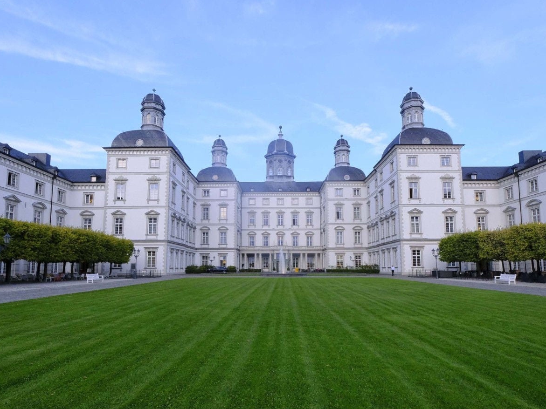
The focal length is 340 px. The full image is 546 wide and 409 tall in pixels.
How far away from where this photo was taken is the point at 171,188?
1727 inches

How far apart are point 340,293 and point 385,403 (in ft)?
42.2

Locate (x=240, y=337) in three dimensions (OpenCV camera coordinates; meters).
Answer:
(-0.68, 2.82, 6.96)

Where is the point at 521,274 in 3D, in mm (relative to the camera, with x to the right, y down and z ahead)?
(24102, 6840, 31746)

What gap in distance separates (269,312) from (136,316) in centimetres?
376

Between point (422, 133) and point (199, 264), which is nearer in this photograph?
point (422, 133)

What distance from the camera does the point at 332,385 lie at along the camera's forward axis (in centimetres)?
432

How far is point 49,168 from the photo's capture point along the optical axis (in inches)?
1823

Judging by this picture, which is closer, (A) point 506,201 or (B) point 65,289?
(B) point 65,289

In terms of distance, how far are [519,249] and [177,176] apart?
39.6 metres

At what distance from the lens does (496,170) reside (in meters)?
50.1

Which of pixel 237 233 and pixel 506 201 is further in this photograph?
pixel 237 233

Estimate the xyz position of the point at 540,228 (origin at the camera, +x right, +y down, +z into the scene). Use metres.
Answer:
(21.77, 2.03, 26.84)

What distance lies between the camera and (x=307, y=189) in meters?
66.4

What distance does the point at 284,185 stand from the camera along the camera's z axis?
68.5 meters

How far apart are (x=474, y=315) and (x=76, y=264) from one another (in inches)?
1921

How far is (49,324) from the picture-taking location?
321 inches

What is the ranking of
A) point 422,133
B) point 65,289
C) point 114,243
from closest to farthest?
point 65,289
point 114,243
point 422,133

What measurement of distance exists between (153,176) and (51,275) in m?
15.9

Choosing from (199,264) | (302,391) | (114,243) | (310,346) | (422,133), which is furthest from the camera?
(199,264)

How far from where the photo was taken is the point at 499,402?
3732 millimetres

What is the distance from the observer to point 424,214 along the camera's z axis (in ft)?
134

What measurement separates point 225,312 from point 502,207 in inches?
1865
